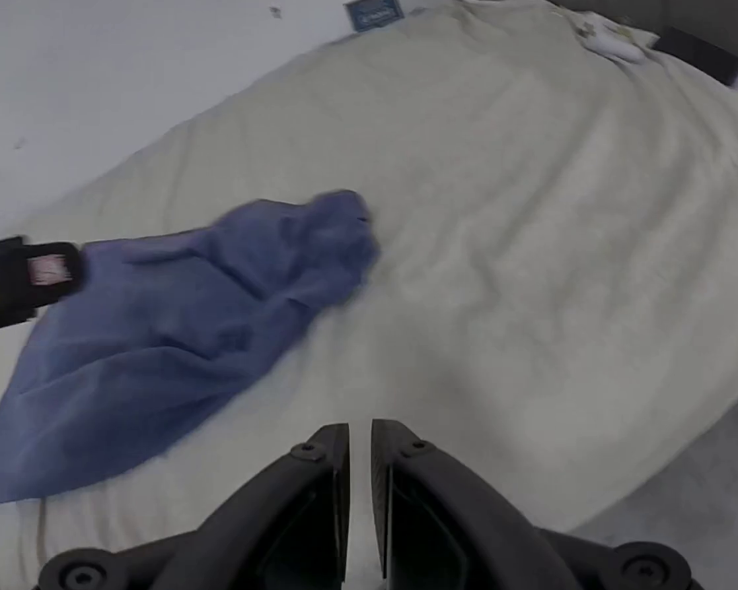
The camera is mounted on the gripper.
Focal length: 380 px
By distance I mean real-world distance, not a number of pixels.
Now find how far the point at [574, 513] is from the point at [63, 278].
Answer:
about 0.344 meters
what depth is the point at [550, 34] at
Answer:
about 0.540 meters
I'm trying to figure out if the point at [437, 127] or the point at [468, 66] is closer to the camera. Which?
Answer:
the point at [437, 127]
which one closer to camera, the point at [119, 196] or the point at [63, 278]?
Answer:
the point at [63, 278]
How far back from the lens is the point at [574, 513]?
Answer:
about 0.170 meters
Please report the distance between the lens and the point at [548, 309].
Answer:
about 0.249 meters
